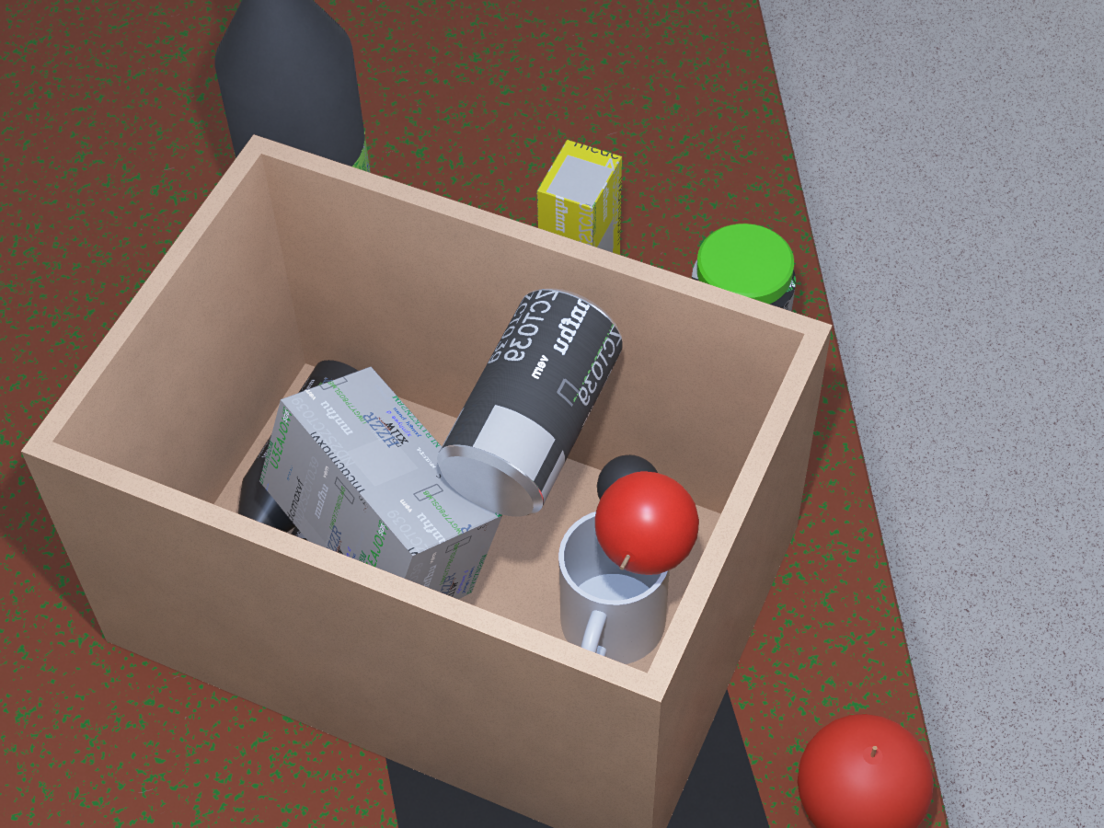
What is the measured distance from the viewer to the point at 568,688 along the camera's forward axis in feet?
3.133

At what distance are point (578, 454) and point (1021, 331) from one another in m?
1.282

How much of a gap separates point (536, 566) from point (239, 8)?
0.404 m

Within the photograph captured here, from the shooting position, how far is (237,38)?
1.142 m

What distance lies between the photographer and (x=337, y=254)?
1.193 meters

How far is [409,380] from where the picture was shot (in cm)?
127.6

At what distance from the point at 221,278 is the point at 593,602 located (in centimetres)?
30.6

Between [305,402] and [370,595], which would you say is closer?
[370,595]

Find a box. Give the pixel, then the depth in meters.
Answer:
(374,485), 1.055 meters

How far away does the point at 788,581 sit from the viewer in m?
1.214

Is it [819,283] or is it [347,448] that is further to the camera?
[819,283]

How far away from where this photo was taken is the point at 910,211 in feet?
8.236

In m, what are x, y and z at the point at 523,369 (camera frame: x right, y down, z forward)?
(-0.016, -0.025, 1.038)

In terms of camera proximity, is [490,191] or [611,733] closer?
[611,733]

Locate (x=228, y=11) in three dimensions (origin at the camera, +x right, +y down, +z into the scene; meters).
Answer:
(-0.270, -0.336, 1.538)

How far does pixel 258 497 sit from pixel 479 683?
270 millimetres

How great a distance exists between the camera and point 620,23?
1521 millimetres

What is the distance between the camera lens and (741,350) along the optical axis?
109.0 centimetres
